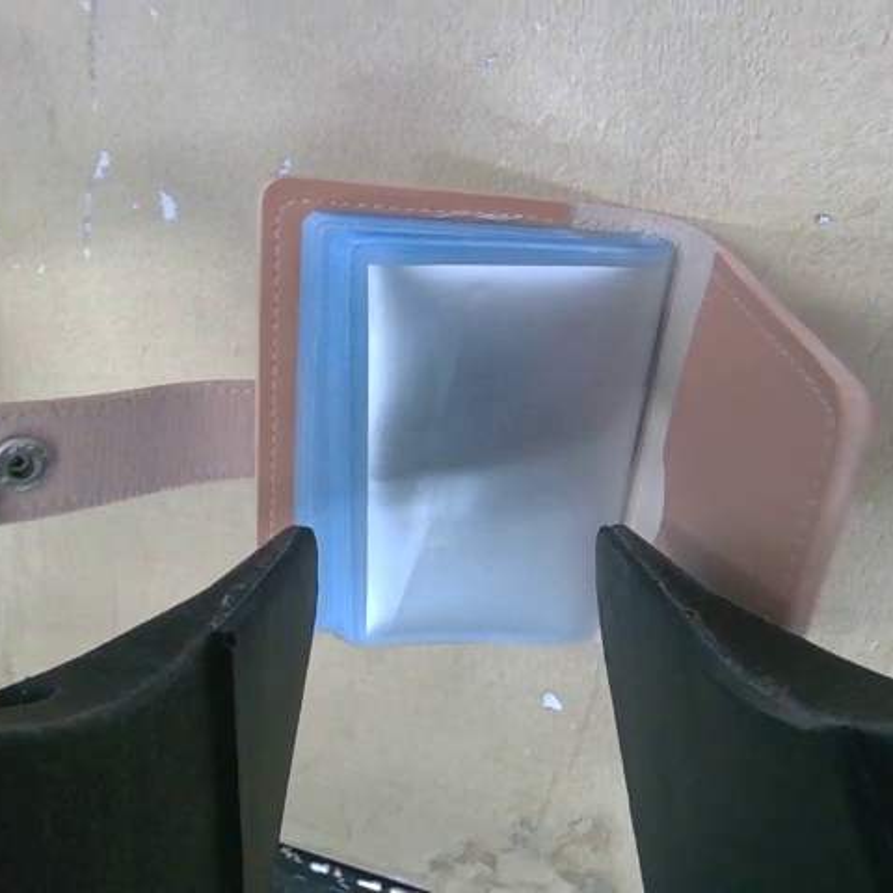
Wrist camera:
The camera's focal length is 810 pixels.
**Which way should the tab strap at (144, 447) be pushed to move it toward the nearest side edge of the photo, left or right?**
left

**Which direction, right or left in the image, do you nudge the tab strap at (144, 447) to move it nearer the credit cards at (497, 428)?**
right

